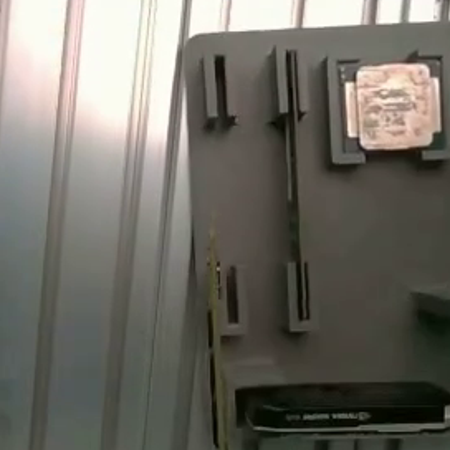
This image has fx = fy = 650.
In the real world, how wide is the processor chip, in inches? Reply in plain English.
To fit around the processor chip, the fingers should spread 1.9 inches.
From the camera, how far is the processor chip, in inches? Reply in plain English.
The processor chip has a depth from the camera of 13.2 inches.
